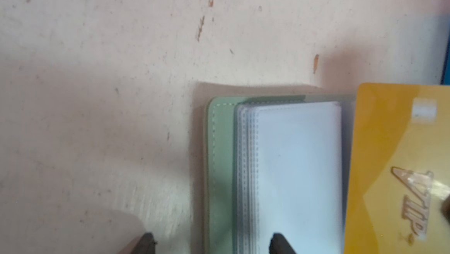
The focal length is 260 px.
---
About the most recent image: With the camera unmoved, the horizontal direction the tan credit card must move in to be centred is left.
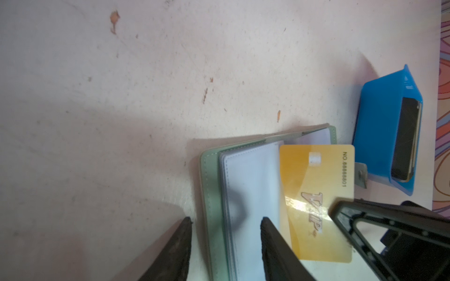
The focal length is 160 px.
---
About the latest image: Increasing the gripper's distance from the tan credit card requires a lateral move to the left.
